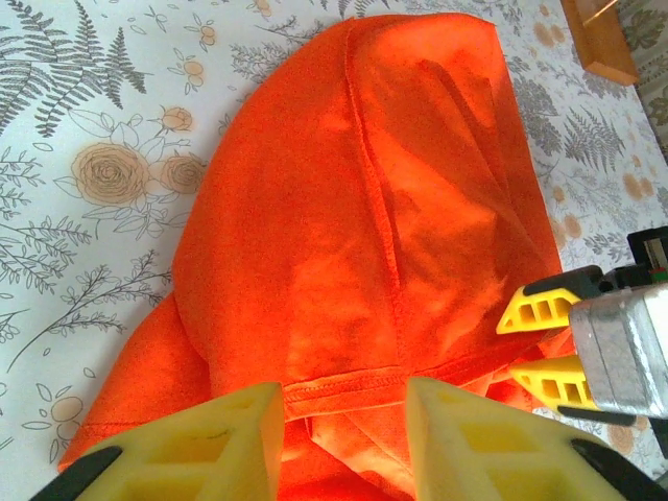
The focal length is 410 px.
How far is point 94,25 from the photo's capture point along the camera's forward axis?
258 mm

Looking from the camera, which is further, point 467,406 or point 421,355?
point 421,355

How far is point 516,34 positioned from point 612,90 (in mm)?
207

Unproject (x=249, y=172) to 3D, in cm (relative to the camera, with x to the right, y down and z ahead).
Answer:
(-5.3, -4.8, 24.8)

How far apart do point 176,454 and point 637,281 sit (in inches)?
8.13

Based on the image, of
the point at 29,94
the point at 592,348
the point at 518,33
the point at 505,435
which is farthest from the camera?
the point at 518,33

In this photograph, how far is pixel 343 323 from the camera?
0.771 ft

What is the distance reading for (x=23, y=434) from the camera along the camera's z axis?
18.6 cm

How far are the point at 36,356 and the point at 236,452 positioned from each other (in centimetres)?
18.9

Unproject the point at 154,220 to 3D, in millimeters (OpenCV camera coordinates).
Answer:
(-109, -18, 241)

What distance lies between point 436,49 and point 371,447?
0.320 metres

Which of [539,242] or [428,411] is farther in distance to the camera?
[539,242]

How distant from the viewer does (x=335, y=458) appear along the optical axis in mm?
243

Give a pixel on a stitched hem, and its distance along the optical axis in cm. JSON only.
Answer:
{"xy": [355, 384], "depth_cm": 22.3}

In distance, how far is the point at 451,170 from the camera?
298mm

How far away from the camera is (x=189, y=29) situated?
0.291 metres

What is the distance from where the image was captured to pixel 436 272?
278 mm

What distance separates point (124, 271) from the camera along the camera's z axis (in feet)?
0.741
